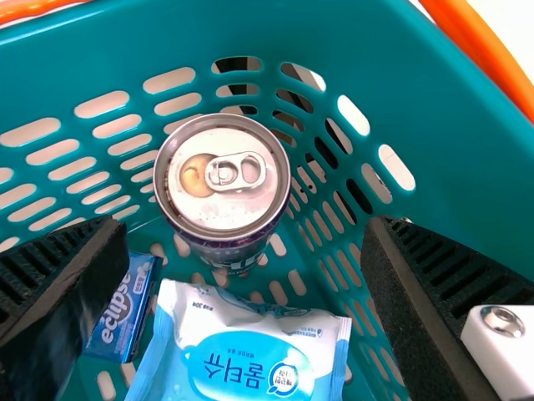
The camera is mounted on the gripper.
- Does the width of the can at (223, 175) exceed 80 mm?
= No.
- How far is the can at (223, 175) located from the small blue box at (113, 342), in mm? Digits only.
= 169
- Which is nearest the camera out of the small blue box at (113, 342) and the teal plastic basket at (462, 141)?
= teal plastic basket
